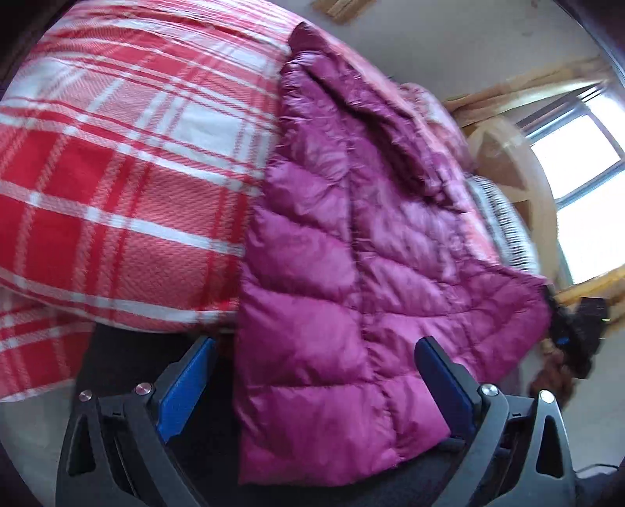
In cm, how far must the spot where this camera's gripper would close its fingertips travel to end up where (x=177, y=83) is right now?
22.9

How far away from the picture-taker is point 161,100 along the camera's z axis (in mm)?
125

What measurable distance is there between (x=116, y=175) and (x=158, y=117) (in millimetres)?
60

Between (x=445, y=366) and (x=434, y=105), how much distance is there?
146.0 cm

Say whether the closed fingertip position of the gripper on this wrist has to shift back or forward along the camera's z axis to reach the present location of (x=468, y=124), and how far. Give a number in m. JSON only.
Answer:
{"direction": "forward", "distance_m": 1.092}

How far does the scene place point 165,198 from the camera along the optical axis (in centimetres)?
11.4

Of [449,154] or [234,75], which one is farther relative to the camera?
[449,154]

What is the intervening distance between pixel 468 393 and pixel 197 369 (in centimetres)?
10.4

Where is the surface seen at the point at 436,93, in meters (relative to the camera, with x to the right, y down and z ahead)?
(1.177, -1.687, 1.626)

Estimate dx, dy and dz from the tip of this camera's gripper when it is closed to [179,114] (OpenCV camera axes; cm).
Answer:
(-10.2, -15.2, 0.3)

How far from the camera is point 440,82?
1.580 metres

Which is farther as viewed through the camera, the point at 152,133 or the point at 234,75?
the point at 234,75

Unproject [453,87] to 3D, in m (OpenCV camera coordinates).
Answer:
(1.269, -1.646, 1.444)

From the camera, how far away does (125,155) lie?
10.0cm

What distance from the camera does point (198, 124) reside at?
0.139 meters

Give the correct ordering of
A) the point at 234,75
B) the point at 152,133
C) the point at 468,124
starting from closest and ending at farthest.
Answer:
the point at 152,133, the point at 234,75, the point at 468,124

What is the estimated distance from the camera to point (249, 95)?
175 mm

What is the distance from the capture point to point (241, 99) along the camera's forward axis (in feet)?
0.554

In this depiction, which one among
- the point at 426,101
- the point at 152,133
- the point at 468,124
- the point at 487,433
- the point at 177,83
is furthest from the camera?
the point at 468,124

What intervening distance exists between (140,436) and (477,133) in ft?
6.150

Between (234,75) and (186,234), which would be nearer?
(186,234)

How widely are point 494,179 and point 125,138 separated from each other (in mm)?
1603

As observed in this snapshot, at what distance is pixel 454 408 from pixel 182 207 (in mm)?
162

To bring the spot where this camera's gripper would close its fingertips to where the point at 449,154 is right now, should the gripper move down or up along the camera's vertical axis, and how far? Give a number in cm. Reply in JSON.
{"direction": "up", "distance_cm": 66.1}

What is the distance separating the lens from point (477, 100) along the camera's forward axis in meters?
1.090

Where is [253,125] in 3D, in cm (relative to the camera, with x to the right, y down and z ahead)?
(-4.9, -11.5, 16.5)

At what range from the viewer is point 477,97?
1.073 metres
